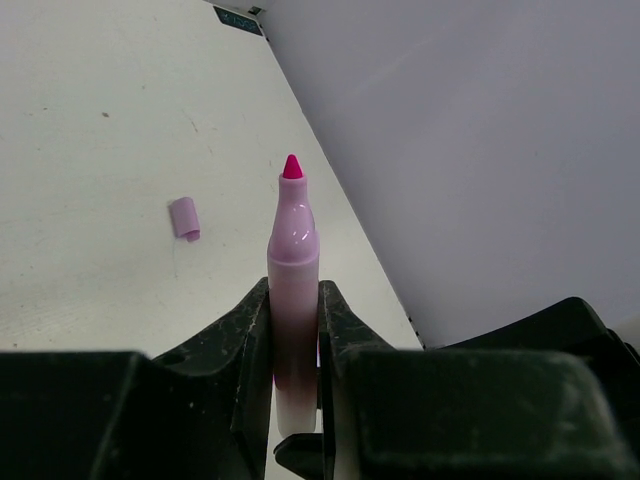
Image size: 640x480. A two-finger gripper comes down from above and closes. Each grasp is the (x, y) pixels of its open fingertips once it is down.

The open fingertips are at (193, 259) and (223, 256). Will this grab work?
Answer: No

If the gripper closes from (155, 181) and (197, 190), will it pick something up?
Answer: No

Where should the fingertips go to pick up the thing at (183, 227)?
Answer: [[154, 217], [208, 228]]

